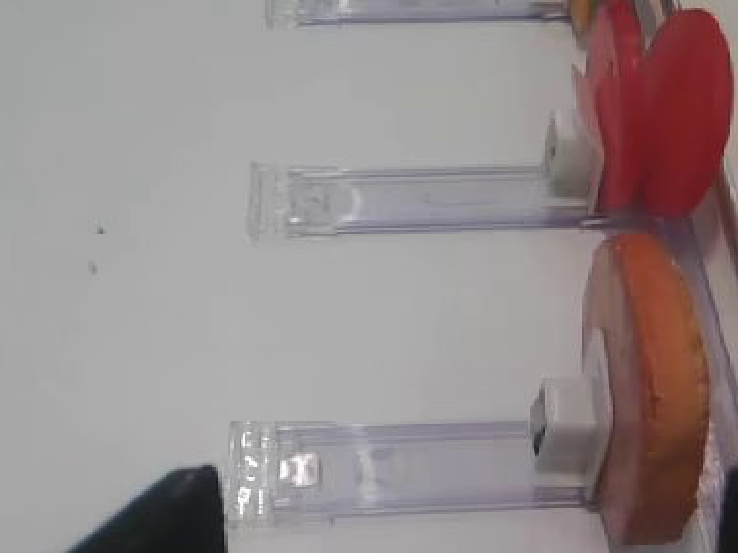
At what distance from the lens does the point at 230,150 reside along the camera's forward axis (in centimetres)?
43.5

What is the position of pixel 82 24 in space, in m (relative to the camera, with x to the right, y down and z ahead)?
(-0.140, -0.124, 0.491)

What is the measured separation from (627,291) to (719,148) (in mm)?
103

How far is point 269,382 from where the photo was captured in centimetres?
36.4

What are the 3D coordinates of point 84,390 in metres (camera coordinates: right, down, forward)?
(-0.104, 0.042, 0.366)

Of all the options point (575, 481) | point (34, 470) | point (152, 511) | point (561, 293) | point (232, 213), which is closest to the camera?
point (152, 511)

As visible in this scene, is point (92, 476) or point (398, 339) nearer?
point (92, 476)

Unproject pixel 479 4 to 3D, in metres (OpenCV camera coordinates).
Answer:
(0.057, -0.139, 0.486)

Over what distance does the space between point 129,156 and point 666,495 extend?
0.928ft

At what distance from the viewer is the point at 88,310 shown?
388mm

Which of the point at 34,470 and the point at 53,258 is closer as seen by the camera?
the point at 34,470

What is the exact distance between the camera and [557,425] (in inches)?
11.84

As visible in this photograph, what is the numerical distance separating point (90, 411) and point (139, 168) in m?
0.120

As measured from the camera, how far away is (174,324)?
38.2cm

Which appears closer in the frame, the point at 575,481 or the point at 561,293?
the point at 575,481

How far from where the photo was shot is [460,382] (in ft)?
1.180

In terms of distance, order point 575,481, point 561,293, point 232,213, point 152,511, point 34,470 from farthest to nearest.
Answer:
point 232,213 > point 561,293 > point 34,470 > point 575,481 > point 152,511

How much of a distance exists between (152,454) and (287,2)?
0.252 meters

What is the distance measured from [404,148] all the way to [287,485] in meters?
0.167

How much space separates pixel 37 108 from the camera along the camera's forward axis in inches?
18.00

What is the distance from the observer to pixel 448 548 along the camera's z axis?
1.055 ft

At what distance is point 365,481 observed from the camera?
0.337m

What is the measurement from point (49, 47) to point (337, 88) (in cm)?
14.2
